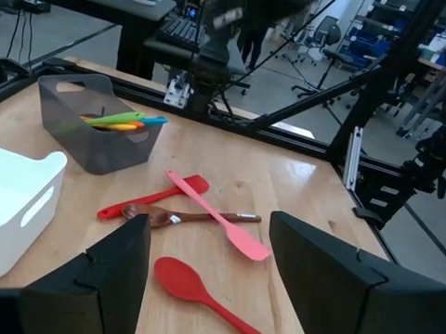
- In a straight line, how far is the red spatula located at (150, 200) from the fingertips (cm)? Digits only.
= 33.0
